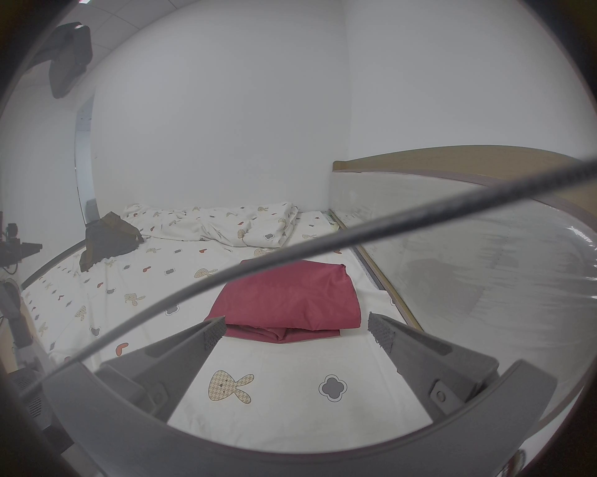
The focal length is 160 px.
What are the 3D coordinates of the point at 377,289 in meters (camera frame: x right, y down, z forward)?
(0.240, 0.151, 0.446)

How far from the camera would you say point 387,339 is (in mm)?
75

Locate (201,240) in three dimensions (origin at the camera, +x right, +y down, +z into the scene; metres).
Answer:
(-0.526, 0.010, 0.802)

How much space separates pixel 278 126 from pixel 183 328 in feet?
4.412

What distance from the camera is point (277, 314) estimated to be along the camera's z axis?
0.312 metres

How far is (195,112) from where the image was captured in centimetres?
97.8

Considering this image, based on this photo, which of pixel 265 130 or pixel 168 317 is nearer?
pixel 168 317

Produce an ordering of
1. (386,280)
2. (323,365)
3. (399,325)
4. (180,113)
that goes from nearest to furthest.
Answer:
(399,325) → (323,365) → (386,280) → (180,113)

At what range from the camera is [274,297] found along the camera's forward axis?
35.7 centimetres

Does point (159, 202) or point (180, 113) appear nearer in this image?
point (180, 113)

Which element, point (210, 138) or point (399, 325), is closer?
point (399, 325)

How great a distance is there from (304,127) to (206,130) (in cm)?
80.3

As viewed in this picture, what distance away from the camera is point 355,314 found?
29.7cm

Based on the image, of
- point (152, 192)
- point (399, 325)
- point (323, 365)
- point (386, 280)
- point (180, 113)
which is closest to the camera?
point (399, 325)

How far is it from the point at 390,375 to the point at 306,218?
102.9cm

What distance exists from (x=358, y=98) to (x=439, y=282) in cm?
127.8

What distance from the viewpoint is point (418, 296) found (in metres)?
0.298

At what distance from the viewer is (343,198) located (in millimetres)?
930

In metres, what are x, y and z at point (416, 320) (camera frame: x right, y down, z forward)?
(0.271, 0.186, 0.295)

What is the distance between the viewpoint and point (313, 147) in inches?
45.98

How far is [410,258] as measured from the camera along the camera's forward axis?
1.123 feet

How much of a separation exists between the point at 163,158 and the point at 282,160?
1103 mm

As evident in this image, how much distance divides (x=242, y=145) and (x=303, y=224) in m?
0.808
